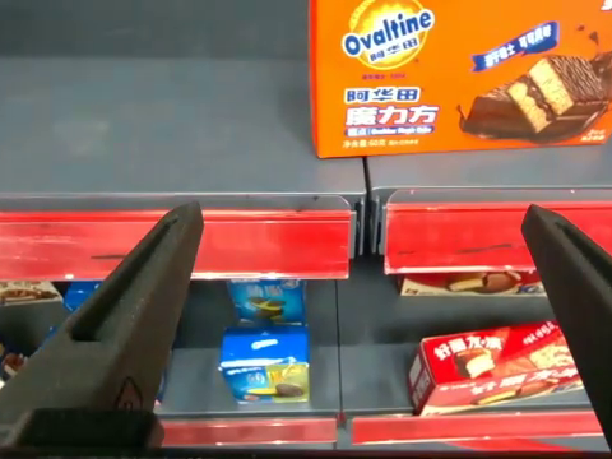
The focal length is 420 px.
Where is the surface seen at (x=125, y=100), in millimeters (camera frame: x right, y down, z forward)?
(-118, -86, 284)

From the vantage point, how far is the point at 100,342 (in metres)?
0.078

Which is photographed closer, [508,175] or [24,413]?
[24,413]

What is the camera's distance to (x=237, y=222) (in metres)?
0.222

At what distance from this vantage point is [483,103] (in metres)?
0.214

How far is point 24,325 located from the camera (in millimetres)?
614

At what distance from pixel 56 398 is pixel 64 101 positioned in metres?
0.272

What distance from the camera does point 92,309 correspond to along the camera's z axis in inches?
3.27

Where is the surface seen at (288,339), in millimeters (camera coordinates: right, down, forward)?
(-18, 122, 462)

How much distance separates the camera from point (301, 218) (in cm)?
22.0

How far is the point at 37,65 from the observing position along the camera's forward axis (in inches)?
12.31

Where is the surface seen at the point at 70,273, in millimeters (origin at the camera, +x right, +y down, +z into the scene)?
(-130, 25, 241)

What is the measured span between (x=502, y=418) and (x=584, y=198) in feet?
1.337

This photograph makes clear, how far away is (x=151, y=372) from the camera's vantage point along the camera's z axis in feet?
0.292

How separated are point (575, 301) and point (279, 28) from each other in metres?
0.312

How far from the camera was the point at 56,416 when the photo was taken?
0.062 m

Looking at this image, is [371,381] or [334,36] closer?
[334,36]

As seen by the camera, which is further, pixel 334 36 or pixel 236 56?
pixel 236 56

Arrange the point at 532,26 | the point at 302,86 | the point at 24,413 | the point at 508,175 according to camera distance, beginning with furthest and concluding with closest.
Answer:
the point at 302,86
the point at 508,175
the point at 532,26
the point at 24,413

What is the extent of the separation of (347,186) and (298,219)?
33 mm

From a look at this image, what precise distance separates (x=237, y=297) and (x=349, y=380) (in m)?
0.187

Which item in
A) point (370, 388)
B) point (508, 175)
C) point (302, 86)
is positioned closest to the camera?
point (508, 175)

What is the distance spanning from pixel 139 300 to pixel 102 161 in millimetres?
189
